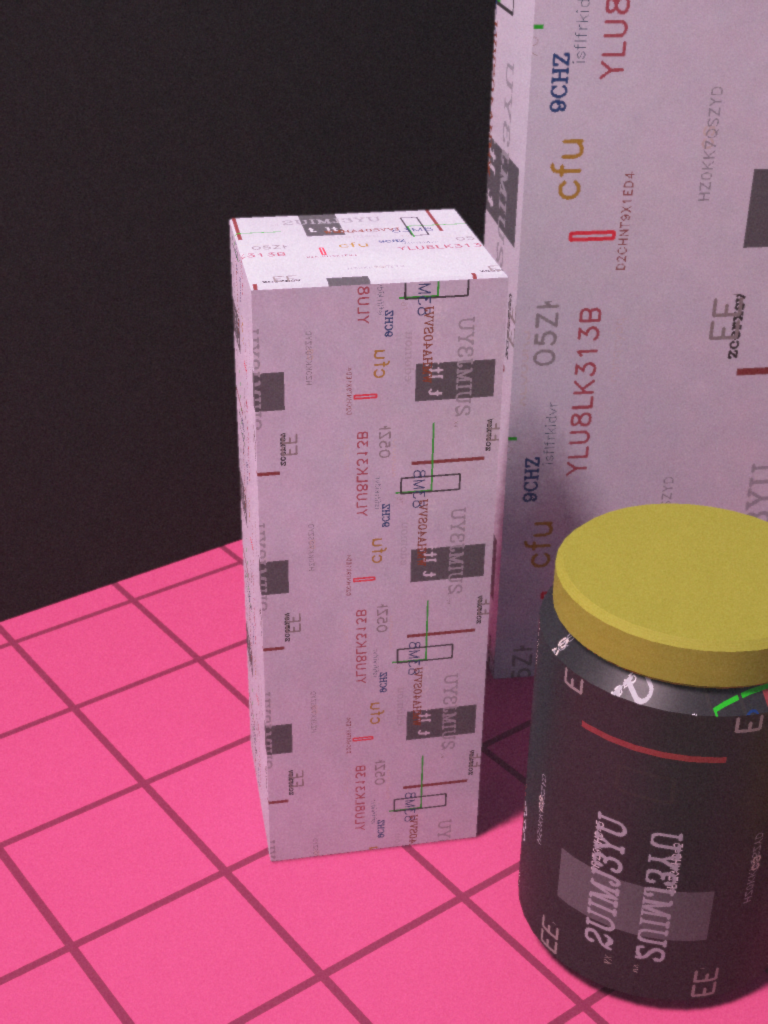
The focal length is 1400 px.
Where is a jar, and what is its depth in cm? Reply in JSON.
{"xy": [652, 753], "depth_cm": 37.5}
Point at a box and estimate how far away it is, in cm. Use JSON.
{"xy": [366, 520], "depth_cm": 41.6}
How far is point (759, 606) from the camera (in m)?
0.375
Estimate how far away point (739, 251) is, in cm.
49.3
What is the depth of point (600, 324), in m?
0.498
